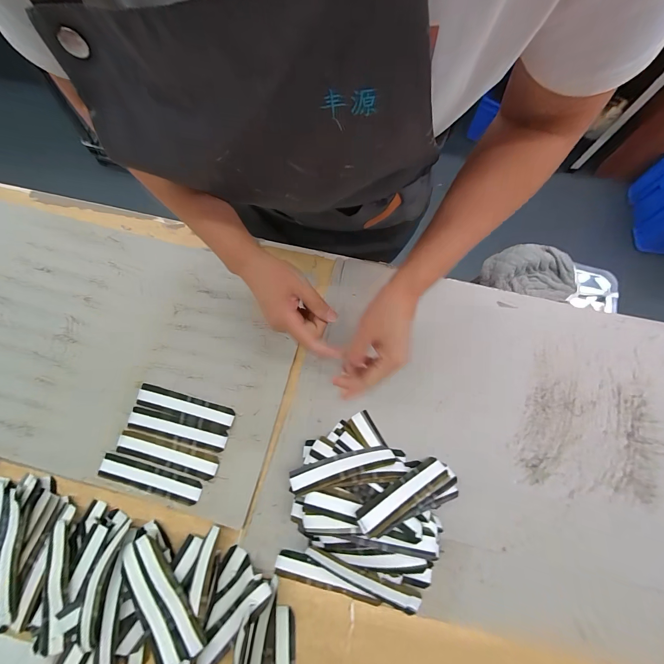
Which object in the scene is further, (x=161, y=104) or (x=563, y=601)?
(x=563, y=601)

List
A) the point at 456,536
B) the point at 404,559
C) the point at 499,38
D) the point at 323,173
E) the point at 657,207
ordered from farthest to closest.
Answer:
the point at 657,207
the point at 456,536
the point at 404,559
the point at 323,173
the point at 499,38

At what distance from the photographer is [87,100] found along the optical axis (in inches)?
8.39

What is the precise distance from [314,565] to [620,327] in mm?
560

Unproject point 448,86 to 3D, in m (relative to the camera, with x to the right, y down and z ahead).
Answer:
(0.077, -0.161, 0.204)

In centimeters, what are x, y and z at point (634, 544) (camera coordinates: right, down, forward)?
(39.3, 27.5, 40.3)

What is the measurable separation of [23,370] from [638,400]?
886 millimetres

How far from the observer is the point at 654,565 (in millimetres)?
395

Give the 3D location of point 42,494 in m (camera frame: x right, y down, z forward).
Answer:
(-0.377, 0.213, 0.405)

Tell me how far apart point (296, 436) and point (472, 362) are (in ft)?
0.93

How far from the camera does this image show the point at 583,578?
39.4 centimetres

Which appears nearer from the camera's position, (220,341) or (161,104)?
(161,104)

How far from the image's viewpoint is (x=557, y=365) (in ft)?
1.52

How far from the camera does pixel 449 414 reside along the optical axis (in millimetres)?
451

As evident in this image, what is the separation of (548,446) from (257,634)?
442mm

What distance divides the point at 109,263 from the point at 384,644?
0.66 m

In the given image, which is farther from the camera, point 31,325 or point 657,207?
point 657,207

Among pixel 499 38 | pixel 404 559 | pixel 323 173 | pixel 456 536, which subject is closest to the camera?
pixel 499 38

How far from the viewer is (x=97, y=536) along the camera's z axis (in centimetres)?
39.3

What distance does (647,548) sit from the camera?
15.78 inches

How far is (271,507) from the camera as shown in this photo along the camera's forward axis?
415mm

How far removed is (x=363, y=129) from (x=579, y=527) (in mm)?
536

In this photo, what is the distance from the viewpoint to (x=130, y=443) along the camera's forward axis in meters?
0.43
